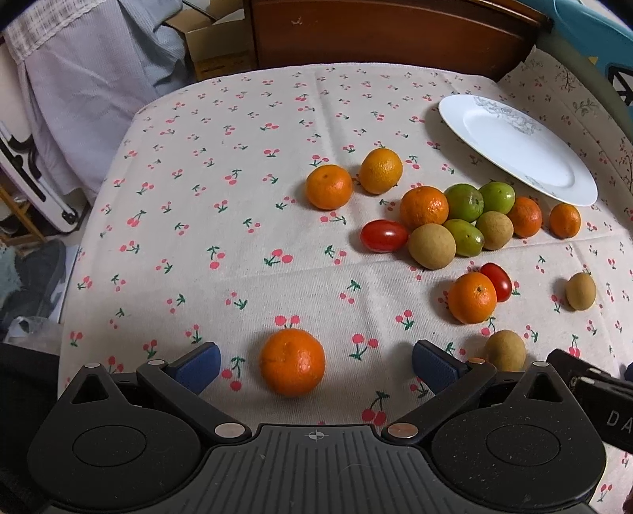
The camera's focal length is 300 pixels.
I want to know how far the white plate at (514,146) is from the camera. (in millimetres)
around 248 millimetres

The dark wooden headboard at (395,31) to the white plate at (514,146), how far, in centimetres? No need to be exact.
around 24 centimetres

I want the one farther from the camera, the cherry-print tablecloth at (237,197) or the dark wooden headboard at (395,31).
the dark wooden headboard

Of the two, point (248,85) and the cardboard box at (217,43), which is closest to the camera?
point (248,85)

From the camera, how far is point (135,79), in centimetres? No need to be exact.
around 37 centimetres

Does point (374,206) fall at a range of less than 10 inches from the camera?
yes

